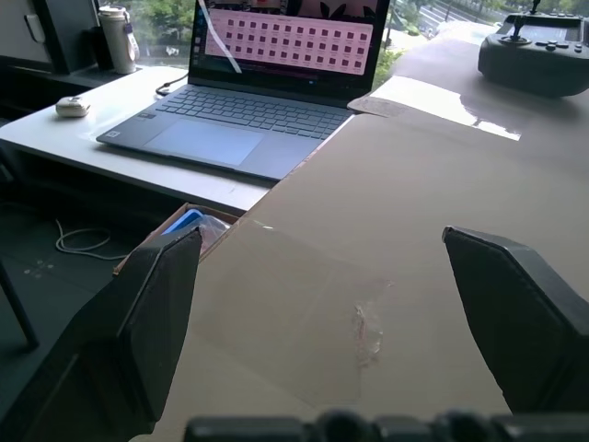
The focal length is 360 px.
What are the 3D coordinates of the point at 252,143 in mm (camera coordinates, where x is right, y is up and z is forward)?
(-47, 89, 406)

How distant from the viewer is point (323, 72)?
1.603 ft

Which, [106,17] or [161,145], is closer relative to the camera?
[161,145]

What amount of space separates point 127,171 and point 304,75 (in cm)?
26.7

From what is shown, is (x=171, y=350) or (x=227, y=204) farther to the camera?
(x=227, y=204)

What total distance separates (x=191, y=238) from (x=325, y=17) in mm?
457

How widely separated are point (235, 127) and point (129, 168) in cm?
12.9

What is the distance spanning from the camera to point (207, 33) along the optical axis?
515 millimetres

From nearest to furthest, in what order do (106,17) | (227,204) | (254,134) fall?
(227,204)
(254,134)
(106,17)

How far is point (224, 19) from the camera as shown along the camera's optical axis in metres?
0.500

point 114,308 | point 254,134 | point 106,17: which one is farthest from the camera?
point 106,17

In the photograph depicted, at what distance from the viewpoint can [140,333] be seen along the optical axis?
0.060 metres

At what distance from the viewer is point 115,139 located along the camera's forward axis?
426mm

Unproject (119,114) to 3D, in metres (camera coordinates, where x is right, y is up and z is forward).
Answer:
(-0.250, 0.154, 0.513)

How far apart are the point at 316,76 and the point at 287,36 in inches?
2.55

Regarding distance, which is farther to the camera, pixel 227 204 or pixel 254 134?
pixel 254 134

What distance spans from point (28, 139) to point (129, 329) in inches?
21.08

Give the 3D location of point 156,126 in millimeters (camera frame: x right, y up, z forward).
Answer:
(-169, 118, 444)

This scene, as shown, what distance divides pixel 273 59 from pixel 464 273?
18.88 inches

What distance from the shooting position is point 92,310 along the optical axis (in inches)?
2.44

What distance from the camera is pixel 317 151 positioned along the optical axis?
8.15 inches

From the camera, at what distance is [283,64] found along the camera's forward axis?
0.500 meters

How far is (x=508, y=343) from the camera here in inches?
2.82
